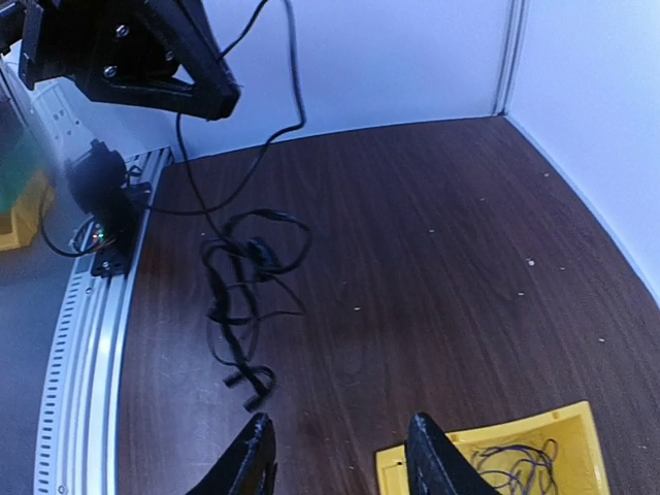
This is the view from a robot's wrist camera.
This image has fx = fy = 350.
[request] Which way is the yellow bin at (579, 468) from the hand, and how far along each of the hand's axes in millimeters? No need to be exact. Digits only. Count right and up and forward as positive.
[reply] +201, -163, +47
